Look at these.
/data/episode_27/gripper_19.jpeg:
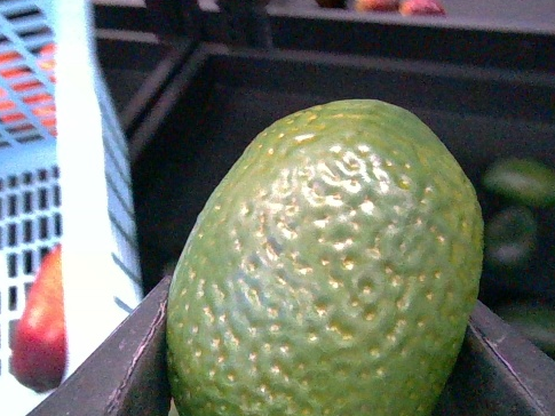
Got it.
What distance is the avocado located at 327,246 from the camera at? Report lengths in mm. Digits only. 69
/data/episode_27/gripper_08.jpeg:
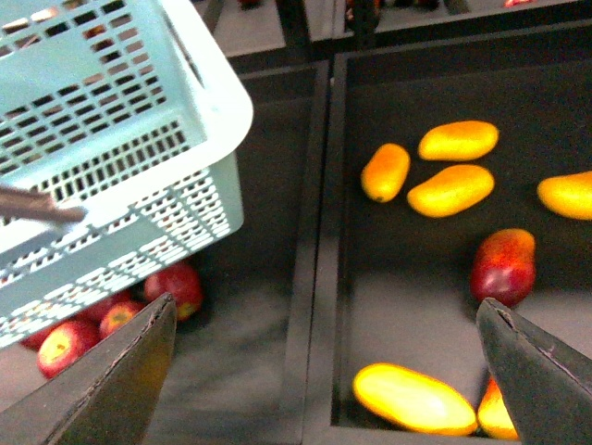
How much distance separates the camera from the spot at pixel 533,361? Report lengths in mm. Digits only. 79
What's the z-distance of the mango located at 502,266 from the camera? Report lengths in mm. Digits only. 421
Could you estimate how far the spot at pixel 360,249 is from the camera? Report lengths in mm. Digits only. 532
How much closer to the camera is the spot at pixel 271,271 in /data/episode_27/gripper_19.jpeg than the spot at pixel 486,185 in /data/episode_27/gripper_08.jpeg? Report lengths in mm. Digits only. 448
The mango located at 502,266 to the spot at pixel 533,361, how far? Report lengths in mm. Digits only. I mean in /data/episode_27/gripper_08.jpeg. 390
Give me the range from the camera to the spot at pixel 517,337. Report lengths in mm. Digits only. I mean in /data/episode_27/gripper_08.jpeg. 84
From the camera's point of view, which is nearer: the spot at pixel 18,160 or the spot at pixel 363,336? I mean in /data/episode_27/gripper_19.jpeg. spot at pixel 363,336
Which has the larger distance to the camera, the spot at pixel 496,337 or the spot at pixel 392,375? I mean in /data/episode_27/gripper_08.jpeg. spot at pixel 392,375
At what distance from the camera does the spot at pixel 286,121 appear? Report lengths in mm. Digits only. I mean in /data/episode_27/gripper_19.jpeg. 85
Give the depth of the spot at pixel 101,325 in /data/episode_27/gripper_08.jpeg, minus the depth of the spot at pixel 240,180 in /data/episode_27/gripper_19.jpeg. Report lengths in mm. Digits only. 394
